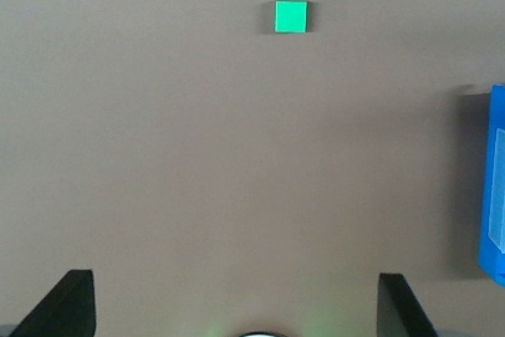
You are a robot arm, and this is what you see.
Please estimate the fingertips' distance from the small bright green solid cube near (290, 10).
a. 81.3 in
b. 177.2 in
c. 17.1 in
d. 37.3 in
c
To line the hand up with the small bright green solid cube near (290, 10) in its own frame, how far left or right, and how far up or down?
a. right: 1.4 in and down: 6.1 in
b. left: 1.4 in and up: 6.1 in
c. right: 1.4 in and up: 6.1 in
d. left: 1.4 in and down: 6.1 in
c
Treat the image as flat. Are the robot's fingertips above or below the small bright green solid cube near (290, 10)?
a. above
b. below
b
